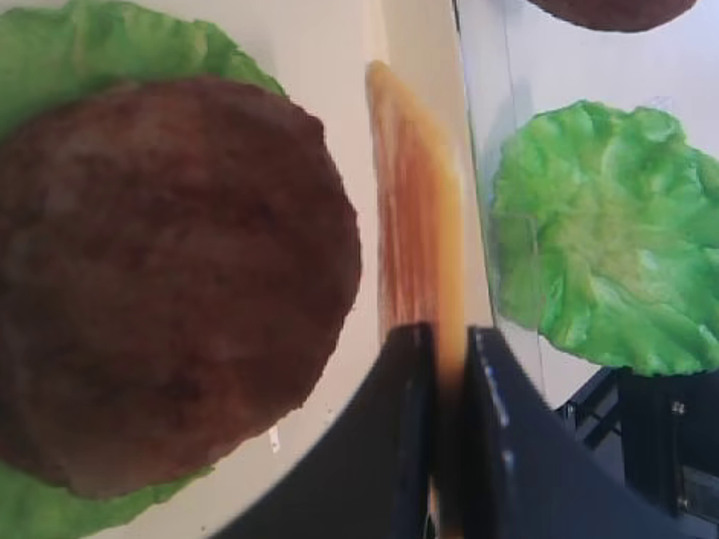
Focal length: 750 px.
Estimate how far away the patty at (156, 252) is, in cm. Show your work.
Actual size ≈ 8.4 cm
Edge pixels: (156, 83), (156, 483)
Size in pixels = 483 − 83 = 400 px
Distance = focal length × actual size ÷ size in pixels = 750 × 8.4 ÷ 400 = 15.8 cm
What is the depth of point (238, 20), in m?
0.21
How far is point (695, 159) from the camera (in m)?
0.27
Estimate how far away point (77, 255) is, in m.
0.14
